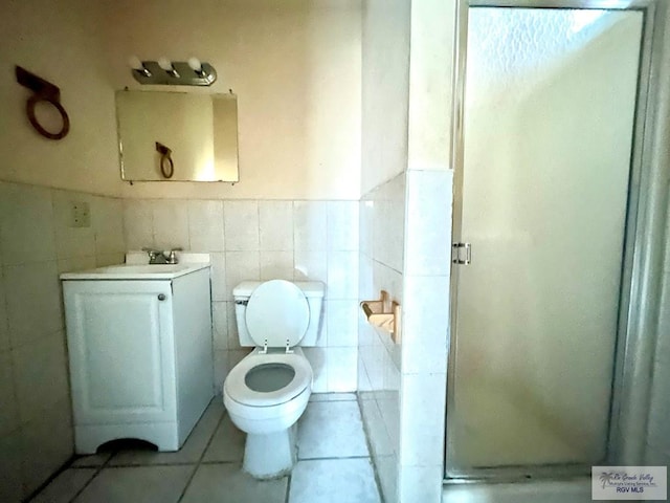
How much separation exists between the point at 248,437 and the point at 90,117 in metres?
1.79

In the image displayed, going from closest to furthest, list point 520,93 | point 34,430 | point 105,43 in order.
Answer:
1. point 520,93
2. point 34,430
3. point 105,43

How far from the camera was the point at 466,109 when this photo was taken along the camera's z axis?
3.09 ft

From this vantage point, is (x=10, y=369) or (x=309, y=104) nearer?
(x=10, y=369)

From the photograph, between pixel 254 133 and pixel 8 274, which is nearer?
pixel 8 274

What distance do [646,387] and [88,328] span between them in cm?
224

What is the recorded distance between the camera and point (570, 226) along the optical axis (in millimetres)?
1011

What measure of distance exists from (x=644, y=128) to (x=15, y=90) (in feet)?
7.66

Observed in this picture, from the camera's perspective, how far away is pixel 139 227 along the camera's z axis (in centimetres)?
172

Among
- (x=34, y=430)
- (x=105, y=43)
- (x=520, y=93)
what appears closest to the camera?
(x=520, y=93)

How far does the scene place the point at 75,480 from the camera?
1217mm

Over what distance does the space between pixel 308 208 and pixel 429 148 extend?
1.02 meters

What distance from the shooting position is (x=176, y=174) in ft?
5.60

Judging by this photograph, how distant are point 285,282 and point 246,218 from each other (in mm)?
480

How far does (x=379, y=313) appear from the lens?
1.00 m

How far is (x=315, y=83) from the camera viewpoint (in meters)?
1.69

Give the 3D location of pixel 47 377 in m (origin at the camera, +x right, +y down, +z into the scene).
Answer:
(-1.22, 0.53, 1.22)

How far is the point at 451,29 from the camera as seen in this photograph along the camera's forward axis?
809 mm

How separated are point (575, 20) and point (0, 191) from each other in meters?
2.08

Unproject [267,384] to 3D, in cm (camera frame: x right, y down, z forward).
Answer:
(-34, 67, 145)

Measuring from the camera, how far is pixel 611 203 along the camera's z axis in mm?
1008

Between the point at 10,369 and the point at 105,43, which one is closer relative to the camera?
the point at 10,369

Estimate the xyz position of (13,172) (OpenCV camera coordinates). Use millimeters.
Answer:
(-1263, -310, 1129)
